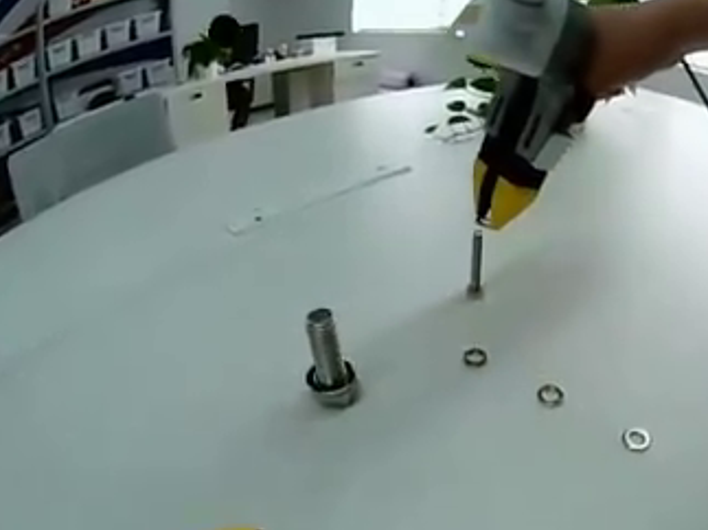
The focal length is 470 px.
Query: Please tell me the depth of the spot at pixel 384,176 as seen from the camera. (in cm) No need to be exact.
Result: 70 cm from the camera.
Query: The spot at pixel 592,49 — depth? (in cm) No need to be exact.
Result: Around 26 cm.
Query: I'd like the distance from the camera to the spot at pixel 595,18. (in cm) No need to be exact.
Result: Depth: 25 cm.
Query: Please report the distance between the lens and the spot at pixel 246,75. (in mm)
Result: About 2566 mm.
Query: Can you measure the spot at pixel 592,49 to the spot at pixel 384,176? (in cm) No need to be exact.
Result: Around 46 cm, point to point.
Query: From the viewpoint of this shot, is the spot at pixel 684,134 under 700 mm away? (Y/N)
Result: N.
